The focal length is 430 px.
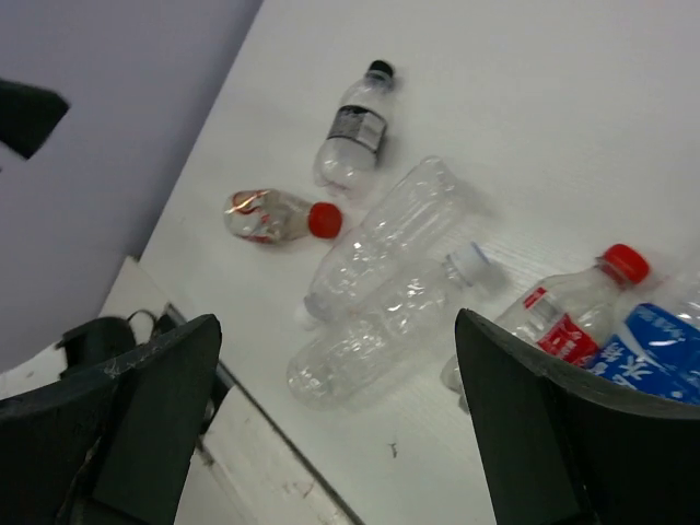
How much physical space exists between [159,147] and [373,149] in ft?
1.485

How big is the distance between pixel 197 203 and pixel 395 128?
366 mm

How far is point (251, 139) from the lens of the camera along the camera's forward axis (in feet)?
2.099

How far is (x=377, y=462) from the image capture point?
391 millimetres

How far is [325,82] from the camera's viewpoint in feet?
1.864

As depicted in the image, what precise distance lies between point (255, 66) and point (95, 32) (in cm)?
22.3

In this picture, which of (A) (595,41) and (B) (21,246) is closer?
(A) (595,41)

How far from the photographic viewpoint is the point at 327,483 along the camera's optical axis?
1.384ft

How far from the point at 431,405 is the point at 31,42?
2.190ft

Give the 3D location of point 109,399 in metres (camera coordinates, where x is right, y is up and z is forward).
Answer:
(-0.046, -0.026, 0.082)

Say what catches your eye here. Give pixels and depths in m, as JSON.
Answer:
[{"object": "dark-capped bottle", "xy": [352, 136], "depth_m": 0.435}]

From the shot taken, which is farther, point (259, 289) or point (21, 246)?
point (21, 246)

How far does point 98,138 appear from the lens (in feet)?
2.157

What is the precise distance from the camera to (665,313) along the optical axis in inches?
9.75

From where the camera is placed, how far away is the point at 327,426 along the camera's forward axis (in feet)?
1.425

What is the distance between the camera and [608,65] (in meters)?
0.352

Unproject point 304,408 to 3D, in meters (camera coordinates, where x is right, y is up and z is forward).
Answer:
(-0.050, -0.151, 0.457)

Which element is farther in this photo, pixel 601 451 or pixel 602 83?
pixel 602 83
